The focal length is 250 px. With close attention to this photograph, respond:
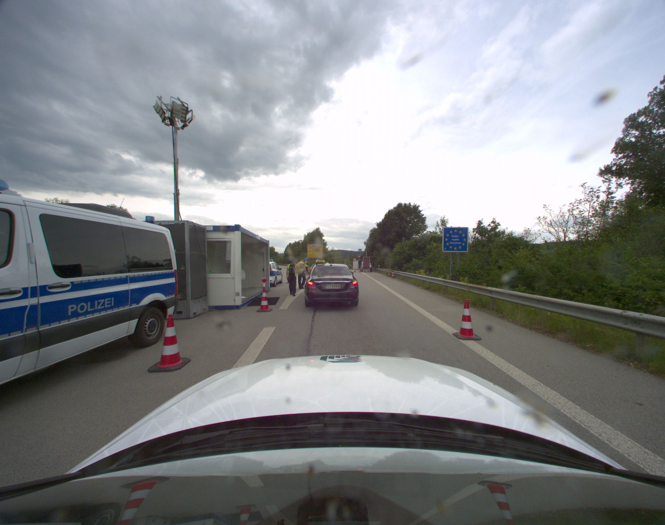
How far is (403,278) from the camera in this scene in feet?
72.7

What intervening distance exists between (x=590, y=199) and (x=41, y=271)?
1622 centimetres

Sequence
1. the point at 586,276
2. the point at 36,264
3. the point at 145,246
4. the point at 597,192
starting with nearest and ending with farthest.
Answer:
the point at 36,264
the point at 145,246
the point at 586,276
the point at 597,192

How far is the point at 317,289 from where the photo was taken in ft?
25.3

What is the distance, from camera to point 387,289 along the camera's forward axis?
14.0m

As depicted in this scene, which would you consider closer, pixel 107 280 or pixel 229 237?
pixel 107 280

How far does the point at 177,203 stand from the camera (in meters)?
7.34

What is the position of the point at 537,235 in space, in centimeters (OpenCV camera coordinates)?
(1183, -148, 1472)

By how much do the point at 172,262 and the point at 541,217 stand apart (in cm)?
1461

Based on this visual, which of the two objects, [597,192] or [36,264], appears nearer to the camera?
[36,264]

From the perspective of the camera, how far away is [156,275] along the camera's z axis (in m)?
4.76

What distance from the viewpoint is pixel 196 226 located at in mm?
7482

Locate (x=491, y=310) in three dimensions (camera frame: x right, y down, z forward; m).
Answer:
(4.88, 1.53, 7.87)

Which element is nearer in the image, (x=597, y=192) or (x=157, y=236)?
(x=157, y=236)

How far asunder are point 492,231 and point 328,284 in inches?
512

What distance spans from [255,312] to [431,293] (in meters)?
8.35

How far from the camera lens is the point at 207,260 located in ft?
26.6

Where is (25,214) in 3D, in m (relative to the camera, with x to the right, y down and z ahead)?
(-3.47, -0.51, 2.77)

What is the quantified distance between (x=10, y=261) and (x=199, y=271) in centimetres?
489

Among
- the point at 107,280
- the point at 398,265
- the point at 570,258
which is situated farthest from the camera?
the point at 398,265

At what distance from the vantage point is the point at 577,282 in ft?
25.1

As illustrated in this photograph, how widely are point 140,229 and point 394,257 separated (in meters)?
25.4

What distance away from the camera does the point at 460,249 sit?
15.1 m
